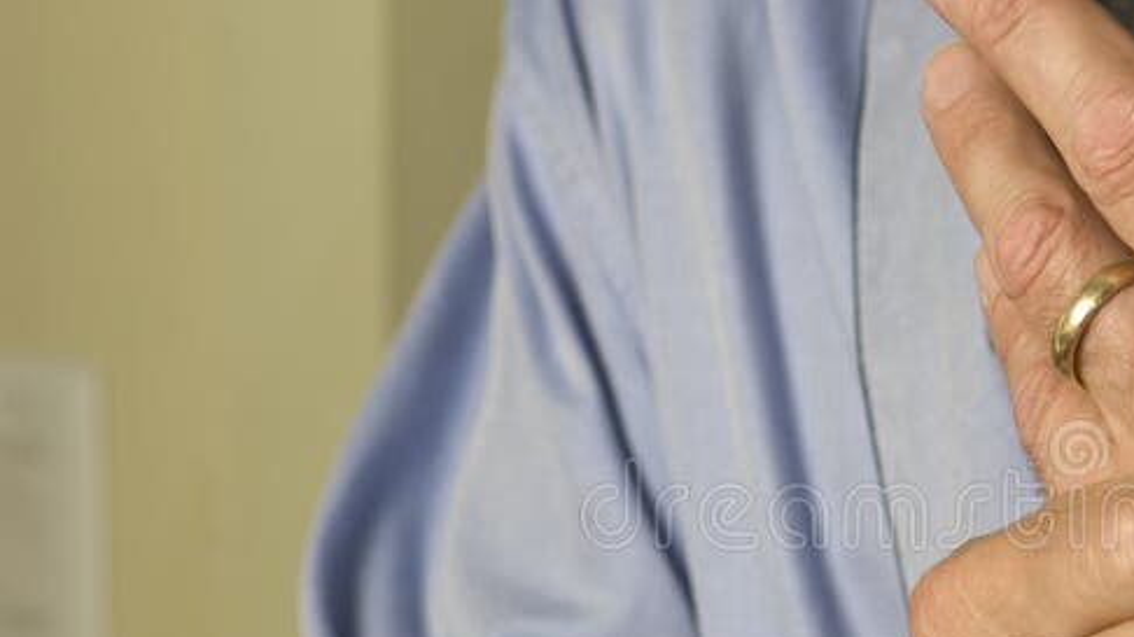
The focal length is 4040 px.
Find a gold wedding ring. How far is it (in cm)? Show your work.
Position in the image: (1088, 311)
Endpoints: (1051, 362), (1132, 257)
Size in the image = √((1132 - 1051)² + (362 - 257)²) = 133 px
Actual size ≈ 2.3 cm
Distance from the camera = focal length × actual size / size in the image = 4040 × 2.3 / 133 = 69.9 cm
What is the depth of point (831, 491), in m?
0.870
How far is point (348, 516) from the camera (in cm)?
92.2
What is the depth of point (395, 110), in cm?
98.7
